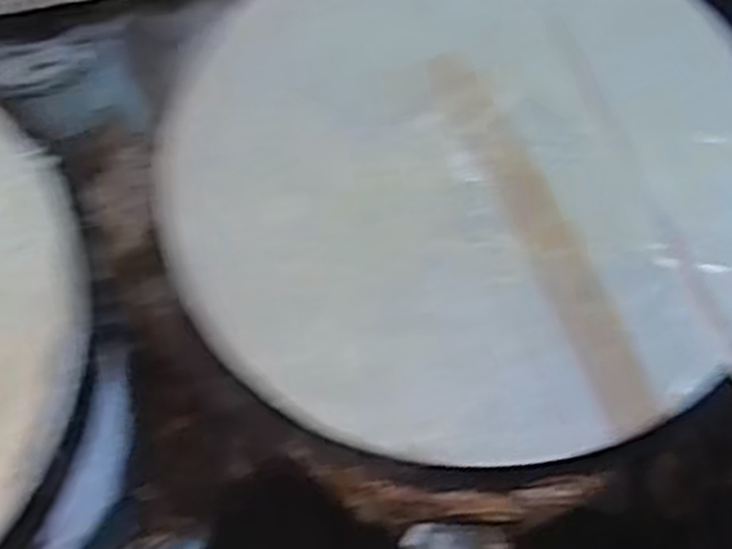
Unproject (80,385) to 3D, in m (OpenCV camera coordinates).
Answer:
(-0.161, 0.063, 0.552)

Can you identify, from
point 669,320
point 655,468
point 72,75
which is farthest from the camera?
point 72,75

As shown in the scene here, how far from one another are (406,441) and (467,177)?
0.164 m

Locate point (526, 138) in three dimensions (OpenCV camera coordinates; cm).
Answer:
(9.9, -8.4, 56.7)

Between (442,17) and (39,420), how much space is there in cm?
34.1

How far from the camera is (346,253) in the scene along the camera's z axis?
1.836 feet

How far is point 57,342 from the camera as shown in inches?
21.61

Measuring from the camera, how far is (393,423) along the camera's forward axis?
0.527m

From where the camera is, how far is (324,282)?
55.3 centimetres

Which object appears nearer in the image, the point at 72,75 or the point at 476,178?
the point at 476,178

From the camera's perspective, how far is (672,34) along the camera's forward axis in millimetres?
573

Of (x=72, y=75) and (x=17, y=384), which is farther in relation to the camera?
(x=72, y=75)

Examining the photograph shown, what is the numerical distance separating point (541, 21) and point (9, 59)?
89.4cm

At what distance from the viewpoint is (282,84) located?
592mm

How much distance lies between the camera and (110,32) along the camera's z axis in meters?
1.218

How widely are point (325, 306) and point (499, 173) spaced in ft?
0.437

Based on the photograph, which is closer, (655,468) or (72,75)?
(655,468)

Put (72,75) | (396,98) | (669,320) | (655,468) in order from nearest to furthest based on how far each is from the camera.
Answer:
(669,320), (396,98), (655,468), (72,75)

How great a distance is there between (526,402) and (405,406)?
69 millimetres

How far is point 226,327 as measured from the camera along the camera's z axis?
21.36 inches

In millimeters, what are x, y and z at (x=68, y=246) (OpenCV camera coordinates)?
(-176, -17, 580)

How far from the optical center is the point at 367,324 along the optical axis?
54.3 cm

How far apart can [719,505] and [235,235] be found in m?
0.589
